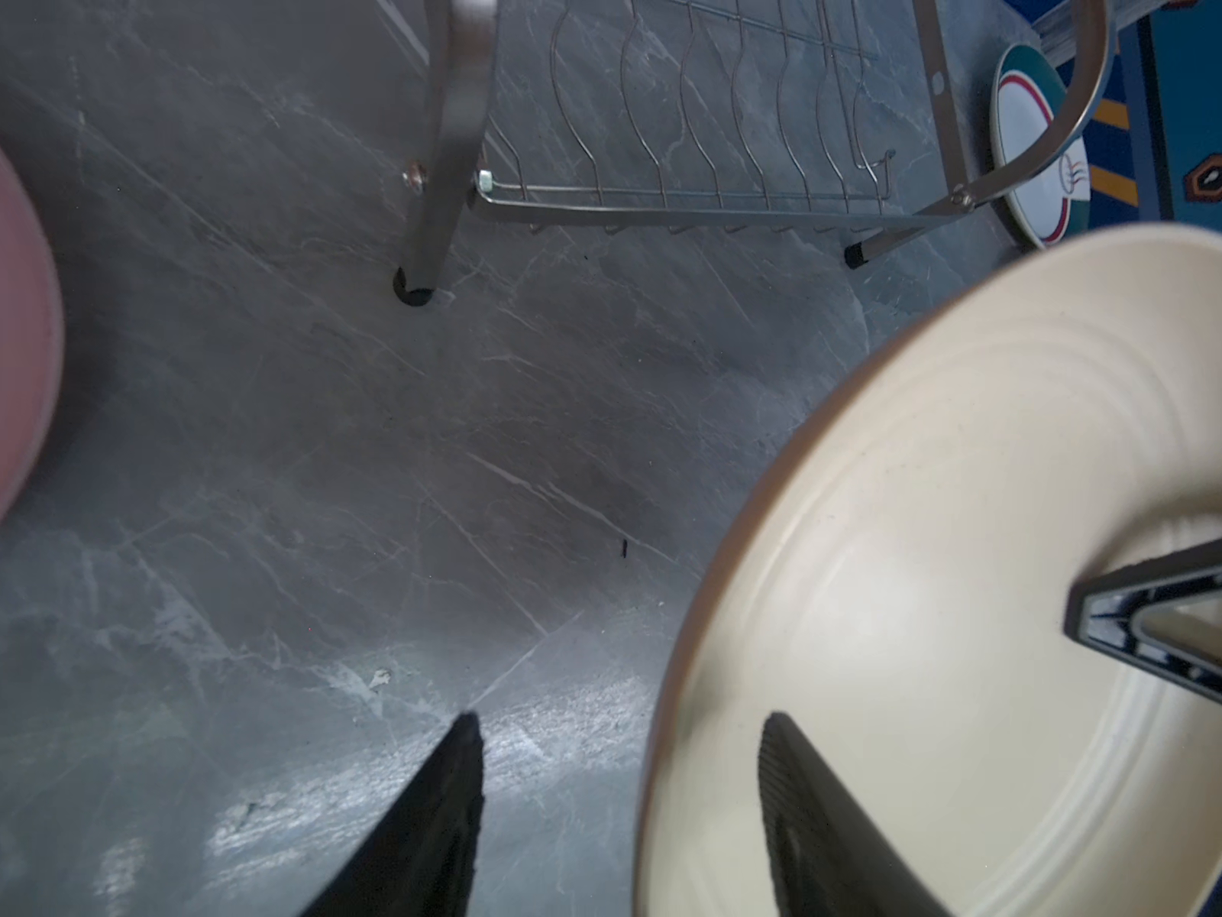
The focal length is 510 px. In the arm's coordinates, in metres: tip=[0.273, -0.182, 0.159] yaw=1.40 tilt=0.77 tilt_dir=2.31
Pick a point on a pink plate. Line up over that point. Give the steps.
Pink plate: pixel (19, 310)
Where the gripper would land: (620, 747)
Gap right in the image ~ -0.127 m
Gap up in the image ~ 0.096 m
Image right, in the arm's axes = (cos(yaw), sin(yaw)) = (cos(1.40), sin(1.40)) = (0.170, 0.985)
Image up, in the arm's axes = (-sin(yaw), cos(yaw)) = (-0.985, 0.170)
Move = gap right * image right + gap up * image up = -0.127 * (0.170, 0.985) + 0.096 * (-0.985, 0.170) = (-0.116, -0.109) m
Goal = tip + move = (0.273, -0.182) + (-0.116, -0.109) = (0.157, -0.291) m
Length of the move = sqrt((-0.116)**2 + (-0.109)**2) = 0.159 m
Lined up before moving (within 0.02 m)? 0.159 >= 0.02, so no
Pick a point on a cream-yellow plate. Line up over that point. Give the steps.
Cream-yellow plate: pixel (1098, 418)
Where the gripper would land: (620, 747)
Gap right in the image ~ 0.111 m
Gap up in the image ~ 0.061 m
Image right, in the arm's axes = (cos(yaw), sin(yaw)) = (cos(1.40), sin(1.40)) = (0.170, 0.985)
Image up, in the arm's axes = (-sin(yaw), cos(yaw)) = (-0.985, 0.170)
Move = gap right * image right + gap up * image up = 0.111 * (0.170, 0.985) + 0.061 * (-0.985, 0.170) = (-0.041, 0.120) m
Goal = tip + move = (0.273, -0.182) + (-0.041, 0.120) = (0.232, -0.062) m
Length of the move = sqrt((-0.041)**2 + 0.120**2) = 0.127 m
Lined up before moving (within 0.02 m)? 0.127 >= 0.02, so no
